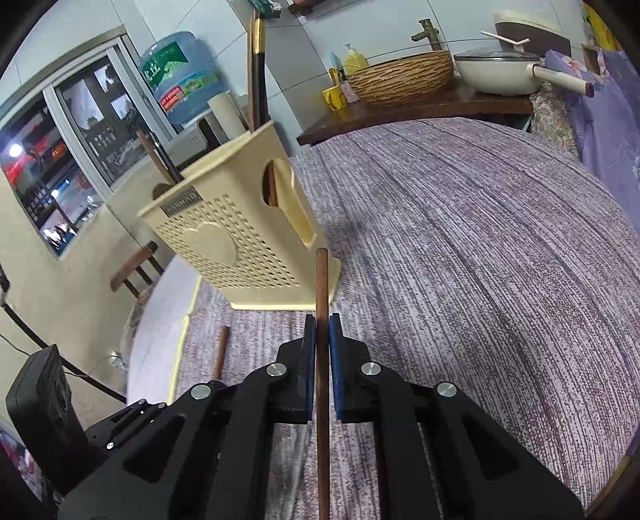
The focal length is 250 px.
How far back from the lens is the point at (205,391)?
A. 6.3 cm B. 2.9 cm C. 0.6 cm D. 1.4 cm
A
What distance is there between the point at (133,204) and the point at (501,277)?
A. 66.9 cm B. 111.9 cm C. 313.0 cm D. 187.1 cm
B
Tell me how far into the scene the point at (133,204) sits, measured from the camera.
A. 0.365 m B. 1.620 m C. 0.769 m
C
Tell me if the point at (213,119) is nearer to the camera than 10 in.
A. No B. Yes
A
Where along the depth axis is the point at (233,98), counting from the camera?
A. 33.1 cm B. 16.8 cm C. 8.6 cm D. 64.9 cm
D
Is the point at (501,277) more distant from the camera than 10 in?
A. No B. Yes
A
